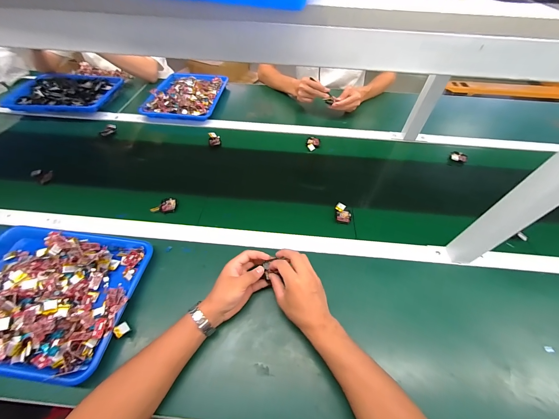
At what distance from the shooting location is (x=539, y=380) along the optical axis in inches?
15.26

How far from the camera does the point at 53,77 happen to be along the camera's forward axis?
0.88 meters

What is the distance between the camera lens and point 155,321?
45.7 centimetres

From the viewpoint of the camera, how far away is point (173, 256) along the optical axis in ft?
1.68

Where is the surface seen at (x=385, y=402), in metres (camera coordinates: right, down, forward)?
(0.141, 0.257, 0.317)

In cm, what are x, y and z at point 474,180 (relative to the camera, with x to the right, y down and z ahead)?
(56.4, -8.5, 68.9)

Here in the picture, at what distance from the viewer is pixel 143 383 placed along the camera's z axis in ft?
1.09

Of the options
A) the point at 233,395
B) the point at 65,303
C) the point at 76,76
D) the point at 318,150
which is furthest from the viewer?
the point at 76,76

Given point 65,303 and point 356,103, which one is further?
point 356,103

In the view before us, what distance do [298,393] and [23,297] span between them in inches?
19.30

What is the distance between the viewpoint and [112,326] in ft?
1.31

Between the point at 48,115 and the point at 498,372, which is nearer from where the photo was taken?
the point at 498,372

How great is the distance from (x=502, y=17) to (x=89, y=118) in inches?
39.91

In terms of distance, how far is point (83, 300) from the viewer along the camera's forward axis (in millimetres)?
435

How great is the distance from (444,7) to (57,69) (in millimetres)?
1271

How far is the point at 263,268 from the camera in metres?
0.44

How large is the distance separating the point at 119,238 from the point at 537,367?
819 millimetres

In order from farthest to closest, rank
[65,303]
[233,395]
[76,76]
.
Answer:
[76,76] → [65,303] → [233,395]

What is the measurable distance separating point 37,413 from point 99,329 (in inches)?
13.72

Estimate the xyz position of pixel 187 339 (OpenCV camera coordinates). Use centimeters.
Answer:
(-14.4, 20.5, 37.5)

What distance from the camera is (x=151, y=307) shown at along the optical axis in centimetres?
45.9

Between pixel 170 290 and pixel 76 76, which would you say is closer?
pixel 170 290

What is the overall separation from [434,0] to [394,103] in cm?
78.3
